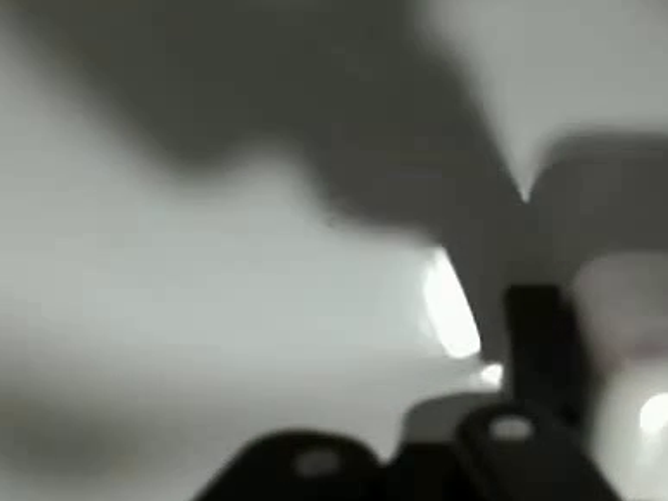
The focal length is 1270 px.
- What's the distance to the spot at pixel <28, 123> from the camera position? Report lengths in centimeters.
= 15.8
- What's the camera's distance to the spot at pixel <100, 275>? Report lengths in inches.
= 6.6
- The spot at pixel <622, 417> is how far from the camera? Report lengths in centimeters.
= 14.2
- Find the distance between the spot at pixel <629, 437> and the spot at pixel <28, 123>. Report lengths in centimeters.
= 8.0
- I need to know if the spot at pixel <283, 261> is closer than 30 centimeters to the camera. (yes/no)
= Yes
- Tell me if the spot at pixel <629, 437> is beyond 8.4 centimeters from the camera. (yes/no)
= Yes
